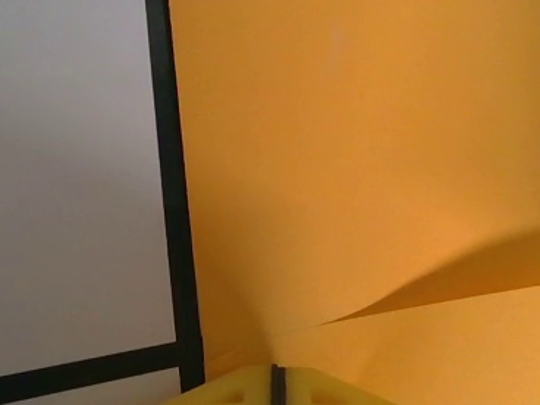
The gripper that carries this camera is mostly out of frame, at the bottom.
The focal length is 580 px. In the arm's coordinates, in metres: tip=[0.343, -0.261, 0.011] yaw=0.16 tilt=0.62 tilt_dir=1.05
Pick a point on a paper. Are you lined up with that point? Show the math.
Paper: pixel (451, 212)
Where the gripper would land, going straight down: (270, 390)
Offset right in the picture ≈ 0.037 m
Offset up in the picture ≈ 0.029 m
Picture right, in the arm's axes = (cos(yaw), sin(yaw)) = (cos(0.16), sin(0.16)) = (0.987, 0.159)
Picture up, in the arm's axes = (-sin(yaw), cos(yaw)) = (-0.159, 0.987)
Move = offset right × picture right + offset up × picture up = 0.037 × (0.987, 0.159) + 0.029 × (-0.159, 0.987) = (0.032, 0.035) m
New position = tip + move = (0.343, -0.261) + (0.032, 0.035) = (0.375, -0.226) m
Distance to move = √(0.032² + 0.035²) = 0.047 m
Lined up (within 0.02 m)? 0.047 ≥ 0.02, so no
